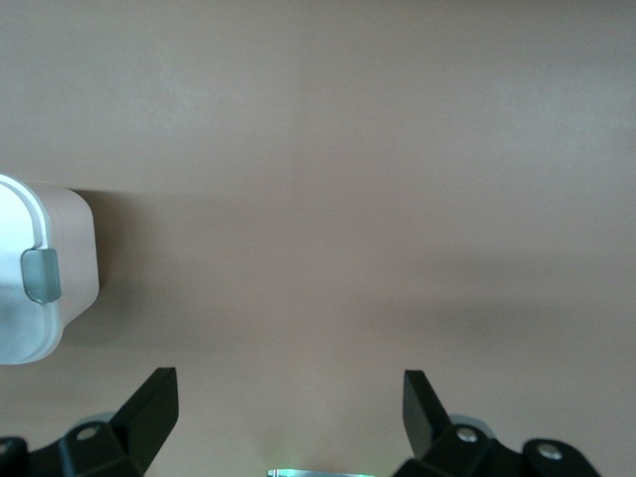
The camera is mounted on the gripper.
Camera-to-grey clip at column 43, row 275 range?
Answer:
44.5 cm
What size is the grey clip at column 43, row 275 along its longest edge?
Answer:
6.6 cm
